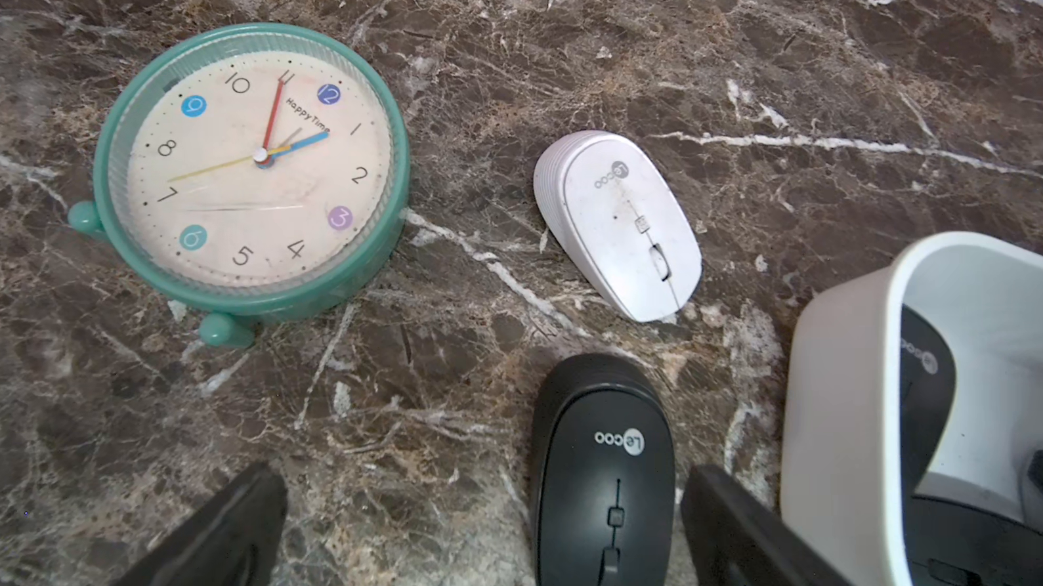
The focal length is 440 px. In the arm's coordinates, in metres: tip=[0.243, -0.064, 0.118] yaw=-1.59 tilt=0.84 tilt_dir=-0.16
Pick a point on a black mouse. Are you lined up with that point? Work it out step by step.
Black mouse: pixel (603, 492)
Where the gripper would land, going straight down: (447, 448)
Gap right in the picture: about 0.058 m
Gap up in the picture: about -0.014 m
Picture right, in the arm's axes = (cos(yaw), sin(yaw)) = (cos(-1.59), sin(-1.59)) = (-0.019, -1.000)
Picture up, in the arm's axes = (-sin(yaw), cos(yaw)) = (1.000, -0.019)
Move = gap right * picture right + gap up * picture up = 0.058 * (-0.019, -1.000) + (-0.014) * (1.000, -0.019) = (-0.015, -0.058) m
New position = tip + move = (0.243, -0.064) + (-0.015, -0.058) = (0.228, -0.122) m
Distance to move = sqrt((-0.015)^2 + (-0.058)^2) = 0.060 m
Lined up (within 0.02 m)? 0.060 >= 0.02, so no
